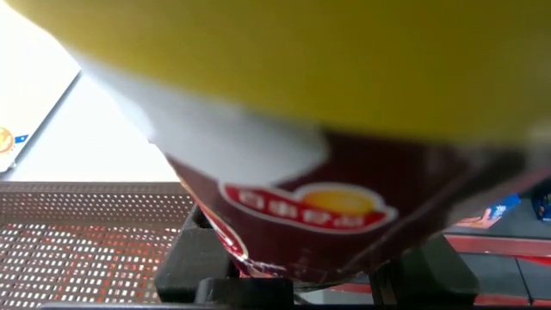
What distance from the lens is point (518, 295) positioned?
0.900 metres

